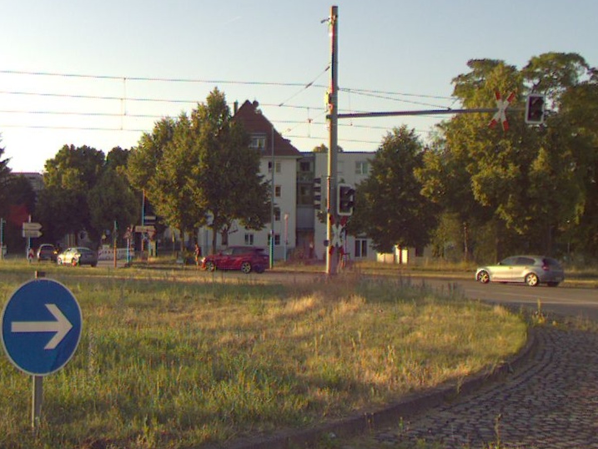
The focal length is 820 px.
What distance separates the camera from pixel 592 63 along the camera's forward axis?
56.2 m

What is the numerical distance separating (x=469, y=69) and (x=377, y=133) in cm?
933

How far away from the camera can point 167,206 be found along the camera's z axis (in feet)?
200

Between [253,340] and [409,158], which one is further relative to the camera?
[409,158]

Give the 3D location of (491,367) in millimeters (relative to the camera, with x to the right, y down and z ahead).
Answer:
(1904, 1399, 8920)

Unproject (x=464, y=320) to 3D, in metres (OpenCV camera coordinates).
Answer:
(2.41, 1.40, 13.13)

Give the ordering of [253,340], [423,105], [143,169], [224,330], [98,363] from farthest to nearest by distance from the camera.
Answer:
[143,169], [423,105], [224,330], [253,340], [98,363]

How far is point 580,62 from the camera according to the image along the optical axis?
187 feet

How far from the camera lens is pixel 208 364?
7.57 metres

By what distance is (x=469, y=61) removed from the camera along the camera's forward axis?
58.7 meters

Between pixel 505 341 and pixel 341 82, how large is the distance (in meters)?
20.3

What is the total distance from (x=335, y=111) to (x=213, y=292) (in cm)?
1178

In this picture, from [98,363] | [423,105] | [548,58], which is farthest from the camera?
[548,58]

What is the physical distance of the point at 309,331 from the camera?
11.0 m

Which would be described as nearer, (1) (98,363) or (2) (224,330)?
(1) (98,363)

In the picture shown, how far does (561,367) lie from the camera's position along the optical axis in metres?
9.69

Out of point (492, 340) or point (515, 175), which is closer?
point (492, 340)

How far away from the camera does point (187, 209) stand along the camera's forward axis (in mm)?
60812

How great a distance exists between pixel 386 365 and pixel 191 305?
6.26 metres

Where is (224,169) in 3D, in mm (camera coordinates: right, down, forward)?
(-5212, -3705, 56756)

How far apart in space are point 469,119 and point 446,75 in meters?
9.41

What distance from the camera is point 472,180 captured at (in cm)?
4725

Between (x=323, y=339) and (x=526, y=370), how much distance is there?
2311 millimetres
